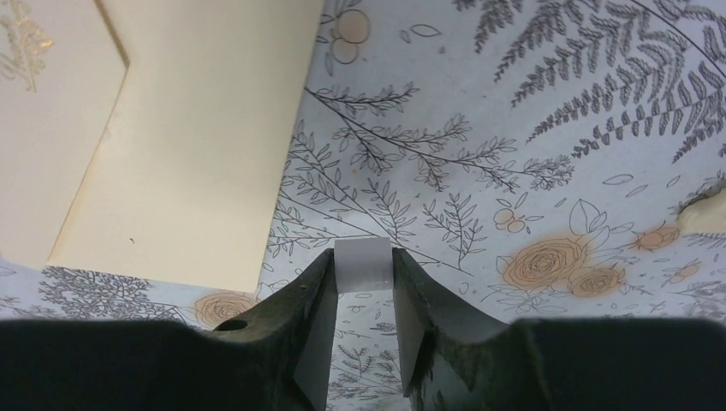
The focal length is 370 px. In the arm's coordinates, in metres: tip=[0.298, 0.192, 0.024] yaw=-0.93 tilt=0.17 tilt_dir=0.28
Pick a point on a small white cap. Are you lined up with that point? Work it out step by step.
Small white cap: pixel (361, 268)
Where the gripper would land: (364, 255)
Gap right in the picture ≈ -0.002 m
Gap up in the picture ≈ 0.006 m (measured in the arm's xy plane; from this camera angle, the point appears below the landing spot)
Picture right, in the arm's axes = (cos(yaw), sin(yaw)) = (cos(-0.93), sin(-0.93)) = (0.598, -0.802)
Picture up, in the arm's axes = (-sin(yaw), cos(yaw)) = (0.802, 0.598)
Move = gap right × picture right + gap up × picture up = -0.002 × (0.598, -0.802) + 0.006 × (0.802, 0.598) = (0.004, 0.005) m
Target = tip + move = (0.298, 0.192) + (0.004, 0.005) = (0.302, 0.197) m
Distance to move = √(0.004² + 0.005²) = 0.006 m
Lined up (within 0.02 m)? 0.006 < 0.02, so yes
